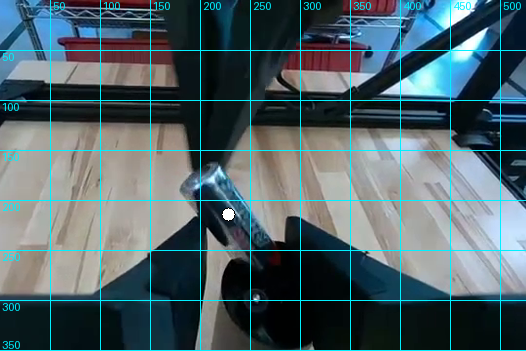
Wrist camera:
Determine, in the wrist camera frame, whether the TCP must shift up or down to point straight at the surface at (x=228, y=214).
Up.
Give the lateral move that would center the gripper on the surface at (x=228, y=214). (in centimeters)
0.8 cm to the left.
